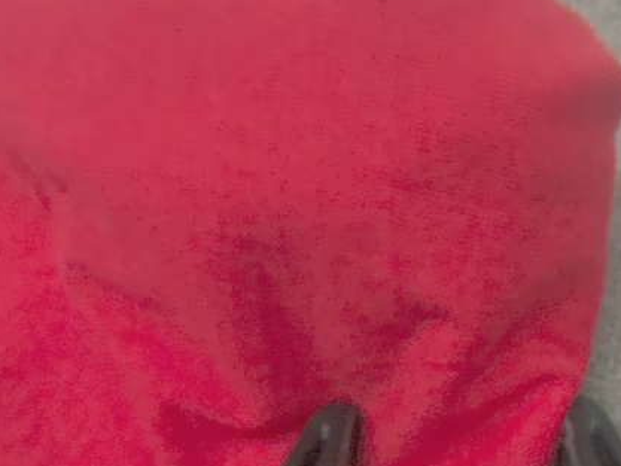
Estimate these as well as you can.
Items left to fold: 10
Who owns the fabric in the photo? Can't tell from the photo.
Let me know the depth of the surface at (435, 416). Report lengths in cm. Reply in plain English. The depth is 9.1 centimetres.
How far does the camera sit from the red garment @ (90, 285), in cm? Reply in plain English. Roughly 11.7 centimetres from the viewpoint.
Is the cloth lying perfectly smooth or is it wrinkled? Wrinkled
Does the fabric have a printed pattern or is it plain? The fabric is plain, with no printed pattern visible.
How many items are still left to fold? There are 10 items left to fold.
